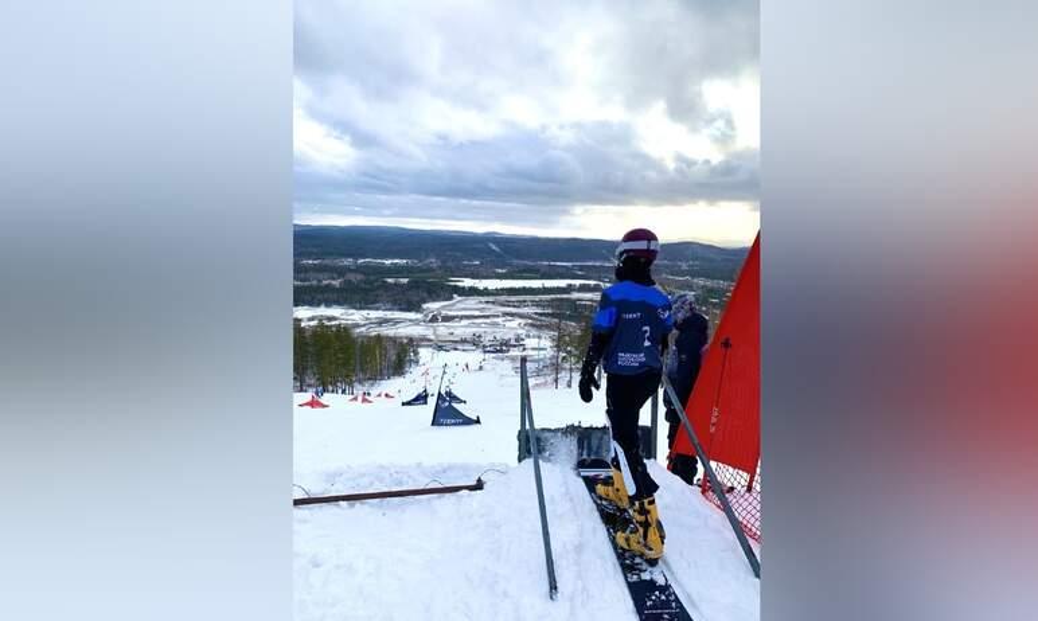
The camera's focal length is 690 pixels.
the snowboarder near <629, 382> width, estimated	1.4 feet
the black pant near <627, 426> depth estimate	12.3 feet
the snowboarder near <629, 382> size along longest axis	5.6 feet
